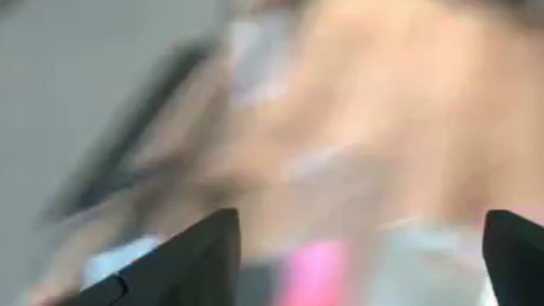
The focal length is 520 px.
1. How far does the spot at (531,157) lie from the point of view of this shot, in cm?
Approximately 47.6 cm.
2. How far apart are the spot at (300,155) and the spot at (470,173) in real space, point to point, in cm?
Approximately 15.7 cm.
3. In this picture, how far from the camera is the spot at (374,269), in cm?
Approximately 40.3 cm.
